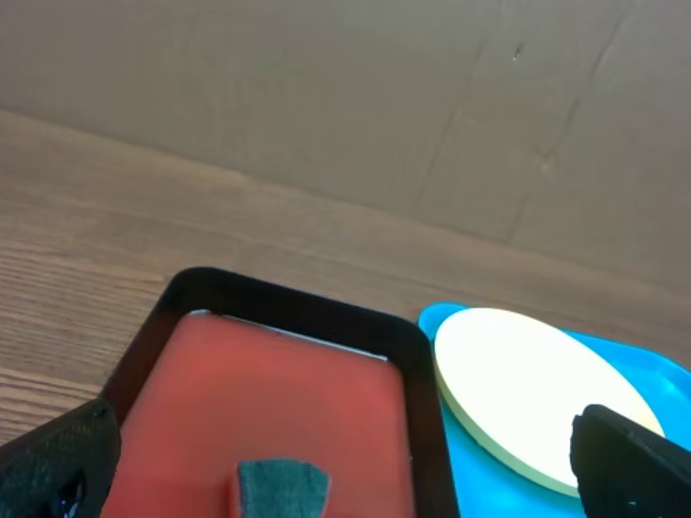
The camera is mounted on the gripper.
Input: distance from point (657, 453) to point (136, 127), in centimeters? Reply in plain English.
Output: Point (657, 453) and point (136, 127) sit about 60.1 cm from each other.
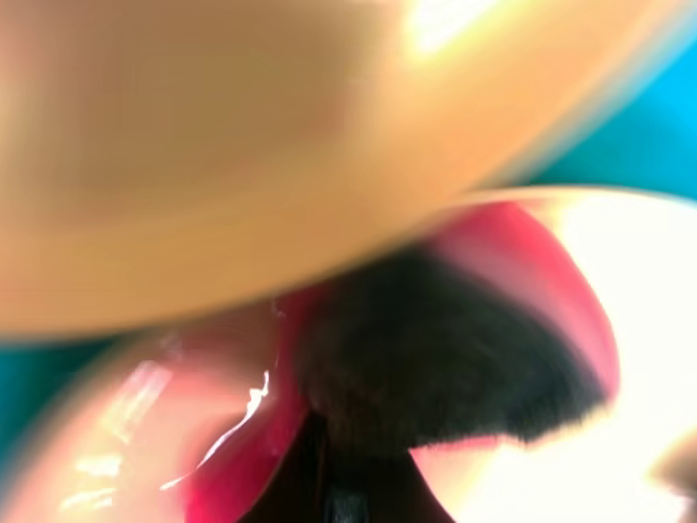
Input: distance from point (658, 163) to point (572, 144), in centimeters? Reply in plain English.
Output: Point (658, 163) and point (572, 144) sit about 2.0 cm from each other.
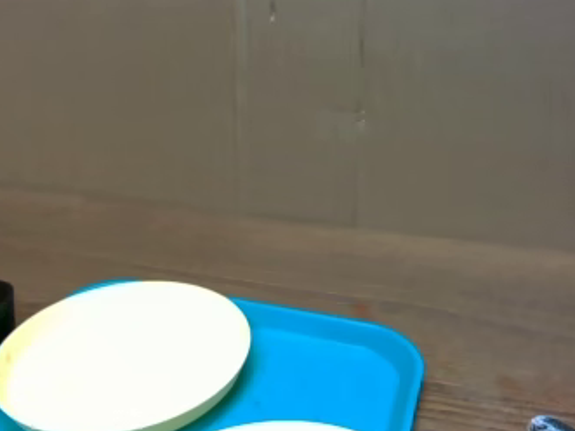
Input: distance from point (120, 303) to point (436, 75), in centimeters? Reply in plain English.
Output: Point (120, 303) and point (436, 75) sit about 36.2 cm from each other.
